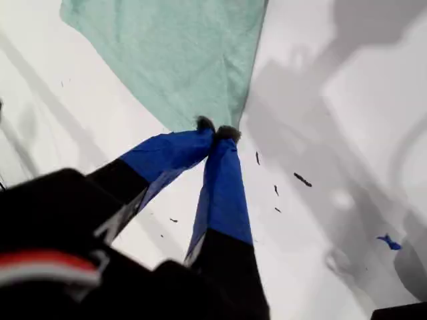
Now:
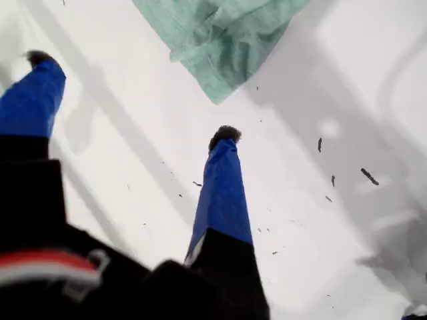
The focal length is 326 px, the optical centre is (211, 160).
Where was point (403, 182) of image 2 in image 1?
[333, 178]
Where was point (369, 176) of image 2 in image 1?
[302, 179]
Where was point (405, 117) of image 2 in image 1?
[316, 117]
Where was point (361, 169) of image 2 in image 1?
[294, 173]
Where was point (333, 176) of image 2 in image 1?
[274, 185]
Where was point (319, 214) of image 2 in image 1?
[274, 226]
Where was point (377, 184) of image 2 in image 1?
[311, 185]
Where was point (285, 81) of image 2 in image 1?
[221, 108]
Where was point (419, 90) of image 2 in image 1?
[319, 92]
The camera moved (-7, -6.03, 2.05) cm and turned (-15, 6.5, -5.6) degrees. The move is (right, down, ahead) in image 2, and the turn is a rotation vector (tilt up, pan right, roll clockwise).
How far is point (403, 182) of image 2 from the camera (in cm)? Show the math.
In image 1: (333, 178)
Lens distortion: small
Without the rotation = (333, 178) rotated by (15, -6.5, 5.6) degrees = (296, 103)
Shift in x = 296 - 403 = -107 px
Pixels from centre = 296 - 211 = 85 px
Depth = (focal length × move right - pixels from centre × move ahead) / shift = (326 × (-7) - 85 × 2.05) / (-107) = (-2282 - 174.25) / (-107) = -2456.25 / (-107) = 23.0 cm
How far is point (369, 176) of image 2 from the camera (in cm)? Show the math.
In image 1: (302, 179)
Lens distortion: small
Without the rotation = (302, 179) rotated by (15, -6.5, 5.6) degrees = (266, 100)
Shift in x = 266 - 369 = -103 px
Pixels from centre = 266 - 211 = 55 px
Depth = (focal length × move right - pixels from centre × move ahead) / shift = (326 × (-7) - 55 × 2.05) / (-103) = (-2282 - 112.75) / (-103) = -2394.75 / (-103) = 23.2 cm
